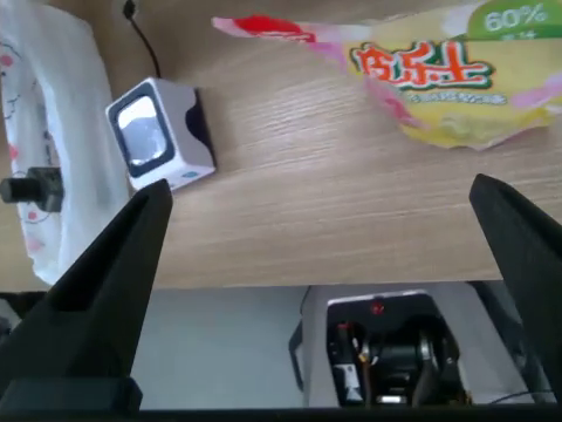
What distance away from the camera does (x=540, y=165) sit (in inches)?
11.66

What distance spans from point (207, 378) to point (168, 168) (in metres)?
1.271

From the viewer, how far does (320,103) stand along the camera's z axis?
386mm

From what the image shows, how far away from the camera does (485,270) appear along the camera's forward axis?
32.0cm

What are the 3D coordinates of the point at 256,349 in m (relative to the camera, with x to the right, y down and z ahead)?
(-0.085, 0.493, 1.357)

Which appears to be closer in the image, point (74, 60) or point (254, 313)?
point (74, 60)

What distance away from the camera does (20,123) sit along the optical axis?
0.536 meters

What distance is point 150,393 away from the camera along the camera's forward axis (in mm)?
1651

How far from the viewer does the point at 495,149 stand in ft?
1.019

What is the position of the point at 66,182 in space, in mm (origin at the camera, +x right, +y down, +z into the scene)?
(-273, -37, 488)

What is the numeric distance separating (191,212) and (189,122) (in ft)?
0.364

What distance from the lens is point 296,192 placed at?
1.328ft

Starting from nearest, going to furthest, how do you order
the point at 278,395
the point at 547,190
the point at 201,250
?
the point at 547,190 < the point at 201,250 < the point at 278,395

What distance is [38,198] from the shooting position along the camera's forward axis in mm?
498

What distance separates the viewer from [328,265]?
0.391 metres

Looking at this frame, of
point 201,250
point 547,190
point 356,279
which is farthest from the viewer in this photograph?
point 201,250

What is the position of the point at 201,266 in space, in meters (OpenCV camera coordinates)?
(-0.098, 0.069, 0.476)

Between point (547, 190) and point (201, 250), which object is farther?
point (201, 250)

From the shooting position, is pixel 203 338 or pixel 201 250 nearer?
pixel 201 250

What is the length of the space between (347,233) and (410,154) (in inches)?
3.82

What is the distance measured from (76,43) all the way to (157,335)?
4.435ft

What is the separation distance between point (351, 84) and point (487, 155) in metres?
0.140

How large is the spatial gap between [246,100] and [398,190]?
7.82 inches
